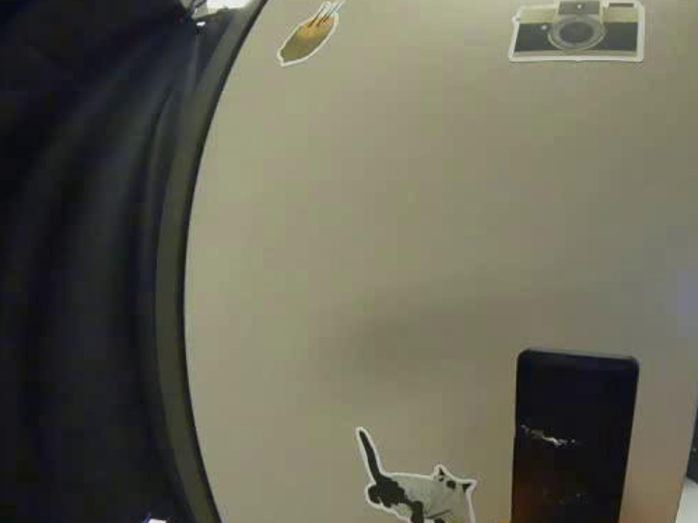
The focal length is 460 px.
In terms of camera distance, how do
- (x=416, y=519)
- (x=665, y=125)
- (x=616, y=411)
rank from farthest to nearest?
(x=416, y=519) → (x=665, y=125) → (x=616, y=411)

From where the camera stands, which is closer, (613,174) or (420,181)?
(613,174)

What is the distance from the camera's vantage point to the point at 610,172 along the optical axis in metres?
0.115

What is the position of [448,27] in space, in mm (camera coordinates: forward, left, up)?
(146, -25, 100)

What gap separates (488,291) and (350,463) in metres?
0.086

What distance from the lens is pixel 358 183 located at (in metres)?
0.152

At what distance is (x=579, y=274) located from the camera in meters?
0.116

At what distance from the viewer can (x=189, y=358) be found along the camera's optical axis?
7.71 inches

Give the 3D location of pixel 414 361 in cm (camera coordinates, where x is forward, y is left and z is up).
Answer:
(13.8, -2.0, -3.6)

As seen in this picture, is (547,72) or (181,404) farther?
(181,404)

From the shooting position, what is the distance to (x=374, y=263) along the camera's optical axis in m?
0.147

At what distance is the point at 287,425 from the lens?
161 mm

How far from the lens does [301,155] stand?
0.163 meters

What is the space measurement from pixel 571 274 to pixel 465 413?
60 mm

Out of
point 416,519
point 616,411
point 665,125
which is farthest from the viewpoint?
point 416,519

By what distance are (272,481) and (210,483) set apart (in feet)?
0.162

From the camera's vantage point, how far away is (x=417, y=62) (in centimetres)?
14.9

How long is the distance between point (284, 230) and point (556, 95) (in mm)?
105

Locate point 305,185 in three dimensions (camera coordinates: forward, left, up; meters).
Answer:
(0.161, 0.017, 0.031)

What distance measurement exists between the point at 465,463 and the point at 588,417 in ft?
0.200

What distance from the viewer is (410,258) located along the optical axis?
0.141m

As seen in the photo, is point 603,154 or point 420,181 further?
point 420,181

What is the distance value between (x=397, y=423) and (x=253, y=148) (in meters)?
0.128
